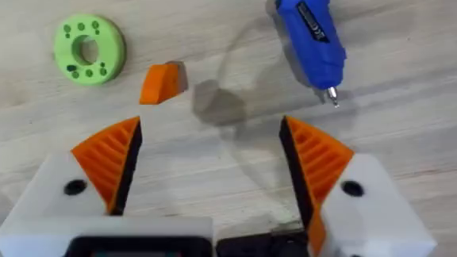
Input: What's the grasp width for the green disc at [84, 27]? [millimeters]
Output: From the image, the width of the green disc at [84, 27] is estimated at 91 millimeters.
